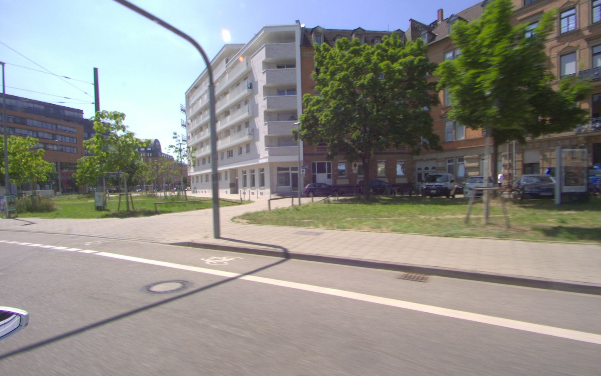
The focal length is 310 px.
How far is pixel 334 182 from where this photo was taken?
35.7m

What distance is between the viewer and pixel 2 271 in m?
6.06

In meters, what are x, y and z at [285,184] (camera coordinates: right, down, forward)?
(-2.07, -1.22, 40.84)

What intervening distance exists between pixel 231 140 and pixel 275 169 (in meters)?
10.7

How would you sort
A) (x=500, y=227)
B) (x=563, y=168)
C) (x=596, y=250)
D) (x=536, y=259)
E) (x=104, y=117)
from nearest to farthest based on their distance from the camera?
(x=536, y=259) < (x=596, y=250) < (x=500, y=227) < (x=563, y=168) < (x=104, y=117)

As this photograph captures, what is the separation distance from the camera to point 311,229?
9.78m

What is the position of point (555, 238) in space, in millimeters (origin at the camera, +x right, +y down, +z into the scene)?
(5967, 1008, 7198)

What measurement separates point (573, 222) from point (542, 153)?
2121 cm

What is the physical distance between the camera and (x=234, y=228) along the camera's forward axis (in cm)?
1042

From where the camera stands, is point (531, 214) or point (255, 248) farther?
point (531, 214)

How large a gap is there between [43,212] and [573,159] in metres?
28.8

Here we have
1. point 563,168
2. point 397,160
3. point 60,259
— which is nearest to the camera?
point 60,259

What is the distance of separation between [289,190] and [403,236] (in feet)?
93.7

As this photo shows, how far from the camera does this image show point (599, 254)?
19.0 feet

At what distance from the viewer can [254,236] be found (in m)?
8.98

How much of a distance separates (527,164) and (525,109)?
2361 cm

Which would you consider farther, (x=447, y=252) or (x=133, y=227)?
(x=133, y=227)

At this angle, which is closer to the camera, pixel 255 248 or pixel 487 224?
pixel 255 248

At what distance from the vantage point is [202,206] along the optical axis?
2087 cm

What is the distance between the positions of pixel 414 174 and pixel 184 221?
30104 millimetres

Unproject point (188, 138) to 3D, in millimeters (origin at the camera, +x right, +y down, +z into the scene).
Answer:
(-24773, -11645, 67872)

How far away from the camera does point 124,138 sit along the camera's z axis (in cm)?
1872

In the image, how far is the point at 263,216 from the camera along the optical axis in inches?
530
